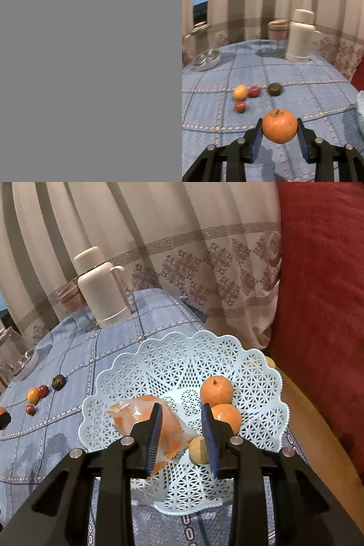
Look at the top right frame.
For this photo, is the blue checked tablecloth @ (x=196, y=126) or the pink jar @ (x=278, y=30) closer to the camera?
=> The blue checked tablecloth.
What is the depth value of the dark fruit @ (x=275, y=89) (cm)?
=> 27.9 cm.
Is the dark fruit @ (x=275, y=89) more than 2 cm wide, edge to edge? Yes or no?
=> Yes.
